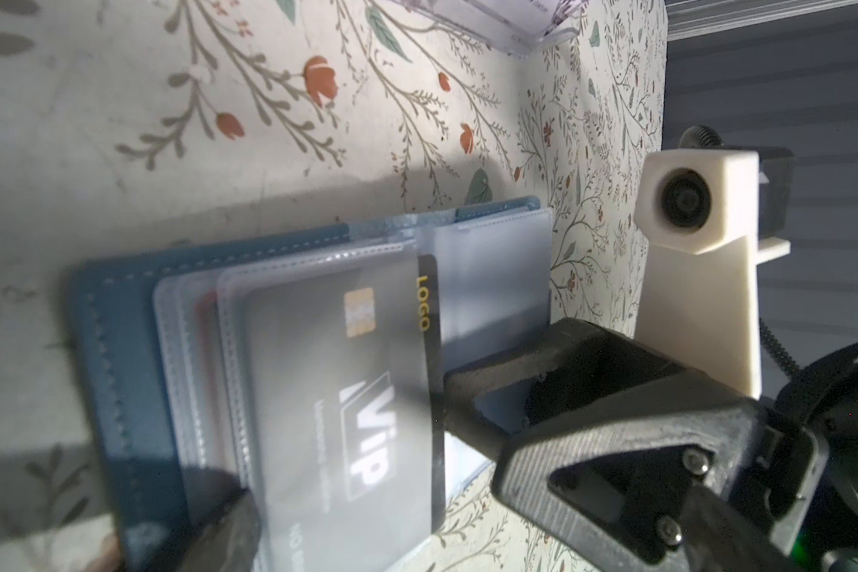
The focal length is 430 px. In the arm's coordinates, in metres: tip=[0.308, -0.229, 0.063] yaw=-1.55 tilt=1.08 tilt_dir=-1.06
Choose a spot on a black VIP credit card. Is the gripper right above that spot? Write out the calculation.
Black VIP credit card: pixel (333, 328)
Spot straight below the gripper: (342, 471)
Offset right in the image ≈ -0.004 m
Offset up in the image ≈ 0.036 m
Image right, in the arm's axes = (cos(yaw), sin(yaw)) = (cos(-1.55), sin(-1.55)) = (0.021, -1.000)
Image up, in the arm's axes = (-sin(yaw), cos(yaw)) = (1.000, 0.021)
Move = offset right × image right + offset up × image up = -0.004 × (0.021, -1.000) + 0.036 × (1.000, 0.021) = (0.036, 0.005) m
Goal = tip + move = (0.308, -0.229) + (0.036, 0.005) = (0.344, -0.224) m
Length of the move = √(0.036² + 0.005²) = 0.036 m
Lined up (within 0.02 m)? 0.036 ≥ 0.02, so no
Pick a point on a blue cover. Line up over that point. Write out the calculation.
Blue cover: pixel (111, 288)
Spot straight below the gripper: (342, 471)
Offset right in the image ≈ -0.045 m
Offset up in the image ≈ 0.048 m
Image right, in the arm's axes = (cos(yaw), sin(yaw)) = (cos(-1.55), sin(-1.55)) = (0.021, -1.000)
Image up, in the arm's axes = (-sin(yaw), cos(yaw)) = (1.000, 0.021)
Move = offset right × image right + offset up × image up = -0.045 × (0.021, -1.000) + 0.048 × (1.000, 0.021) = (0.047, 0.046) m
Goal = tip + move = (0.308, -0.229) + (0.047, 0.046) = (0.355, -0.183) m
Length of the move = √(0.047² + 0.046²) = 0.066 m
Lined up to begin with (within 0.02 m)? 0.066 ≥ 0.02, so no
